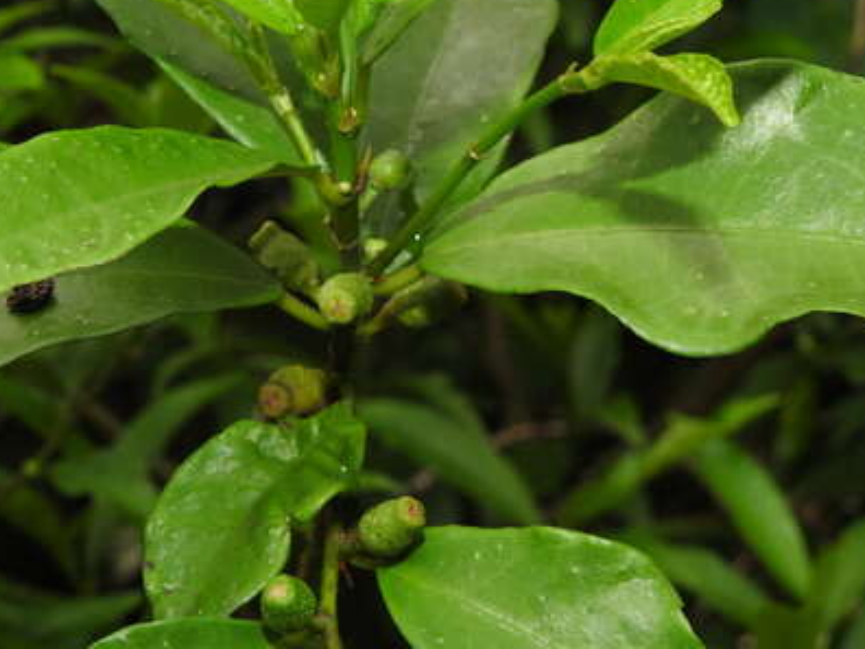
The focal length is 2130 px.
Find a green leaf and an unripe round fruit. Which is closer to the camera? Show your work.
Green leaf: pixel (33, 223), depth: about 30.6 cm
Unripe round fruit: pixel (392, 527), depth: about 35.5 cm
Comparison: 30.6 < 35.5
Closer to the camera: green leaf
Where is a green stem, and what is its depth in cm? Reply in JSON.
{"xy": [470, 162], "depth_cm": 36.1}
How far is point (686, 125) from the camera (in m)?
0.356
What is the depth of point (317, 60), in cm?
35.3
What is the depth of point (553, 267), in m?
0.347
